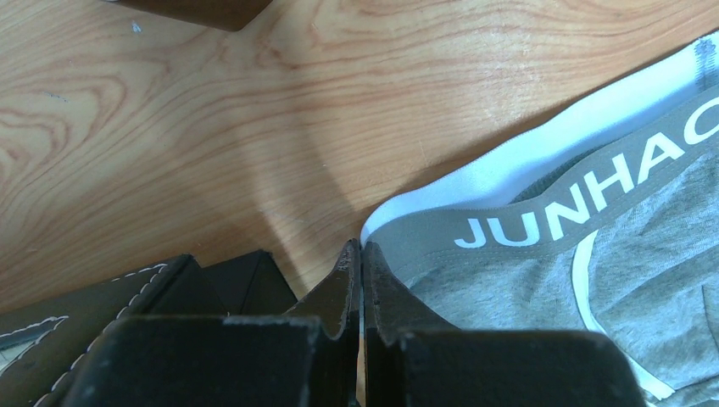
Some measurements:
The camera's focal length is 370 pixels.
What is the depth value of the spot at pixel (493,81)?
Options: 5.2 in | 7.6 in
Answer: 5.2 in
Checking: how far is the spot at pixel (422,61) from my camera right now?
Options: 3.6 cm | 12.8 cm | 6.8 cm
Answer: 12.8 cm
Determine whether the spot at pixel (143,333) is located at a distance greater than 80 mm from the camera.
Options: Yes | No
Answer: No
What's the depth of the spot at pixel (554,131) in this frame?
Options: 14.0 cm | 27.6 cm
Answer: 14.0 cm
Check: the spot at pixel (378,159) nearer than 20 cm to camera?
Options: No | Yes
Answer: Yes
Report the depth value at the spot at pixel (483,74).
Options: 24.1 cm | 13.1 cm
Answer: 13.1 cm
